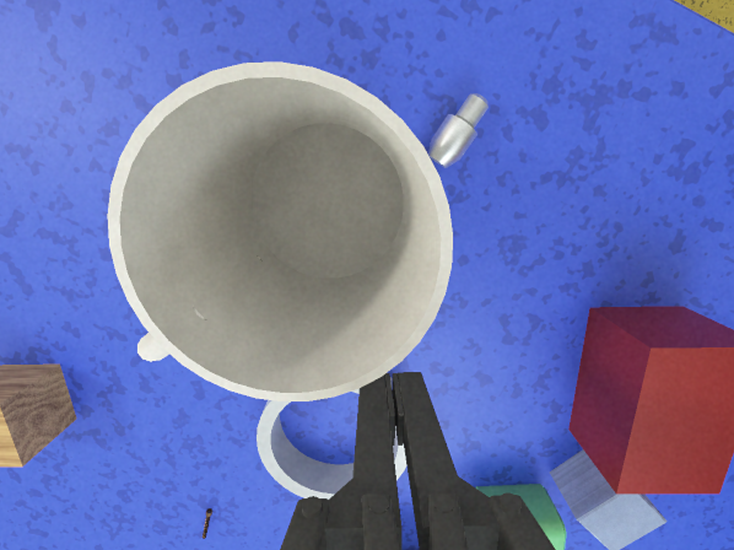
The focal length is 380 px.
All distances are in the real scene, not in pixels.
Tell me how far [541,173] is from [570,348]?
0.106m

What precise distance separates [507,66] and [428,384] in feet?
0.590

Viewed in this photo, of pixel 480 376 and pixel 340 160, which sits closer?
pixel 340 160

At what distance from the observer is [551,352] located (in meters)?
0.230

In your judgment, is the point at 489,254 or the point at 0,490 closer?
the point at 489,254

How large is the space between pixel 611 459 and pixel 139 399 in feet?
0.927

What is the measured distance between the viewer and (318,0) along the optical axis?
0.585 feet

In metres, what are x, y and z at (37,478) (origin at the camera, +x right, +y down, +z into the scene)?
(-0.233, 0.144, 0.262)

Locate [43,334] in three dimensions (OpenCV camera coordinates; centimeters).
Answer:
(-19.9, 3.7, 22.9)

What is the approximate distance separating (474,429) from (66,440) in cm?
27.5

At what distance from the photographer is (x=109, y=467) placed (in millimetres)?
259

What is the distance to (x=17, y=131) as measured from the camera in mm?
196

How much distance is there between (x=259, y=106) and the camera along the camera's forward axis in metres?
0.117

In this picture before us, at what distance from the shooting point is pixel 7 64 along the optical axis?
7.35 inches

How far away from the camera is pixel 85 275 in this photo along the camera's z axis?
0.716 ft

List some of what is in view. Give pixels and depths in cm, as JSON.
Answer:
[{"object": "cube", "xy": [603, 505], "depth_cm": 21.7}, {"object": "block", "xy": [662, 398], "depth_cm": 18.1}, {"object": "bolt", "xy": [206, 522], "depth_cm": 26.8}, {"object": "plug", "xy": [457, 131], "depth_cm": 17.8}, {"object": "mug", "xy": [279, 232], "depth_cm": 20.6}]

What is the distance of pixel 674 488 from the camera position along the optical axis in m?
0.196

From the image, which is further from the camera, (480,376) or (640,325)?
(480,376)
